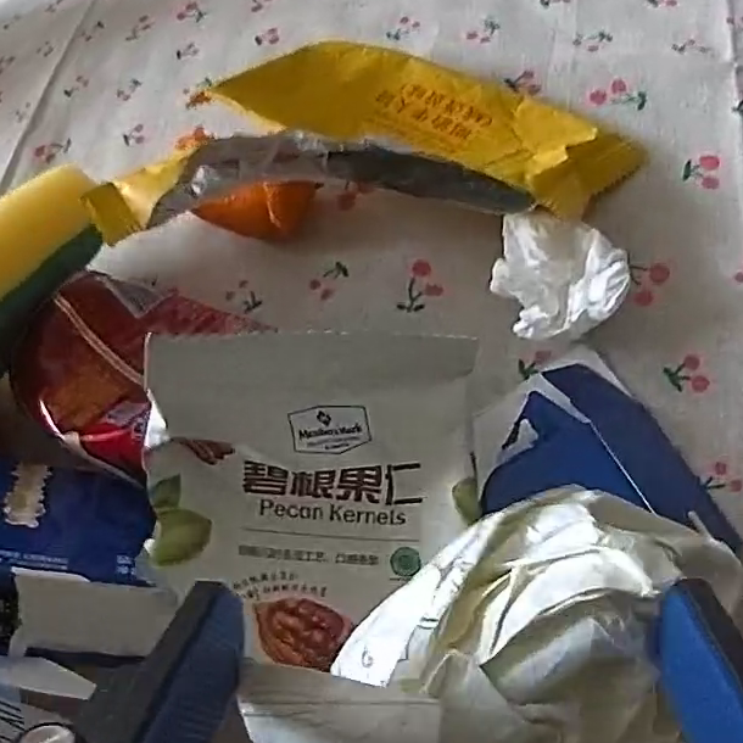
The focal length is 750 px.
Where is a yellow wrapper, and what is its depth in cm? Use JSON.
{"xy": [336, 90], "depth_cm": 22.0}
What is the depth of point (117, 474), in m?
0.176
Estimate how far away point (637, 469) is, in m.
0.171
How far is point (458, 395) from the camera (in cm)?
17.1
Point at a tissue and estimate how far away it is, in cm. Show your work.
Pixel: (559, 272)
Opposite edges: (494, 266), (626, 294)
Size in the image = sqrt((626 - 494)^2 + (294 - 266)^2) = 135 px
Actual size: about 3.6 cm
Depth = focal length * actual size / size in the image = 750 * 3.6 / 135 = 20.0 cm
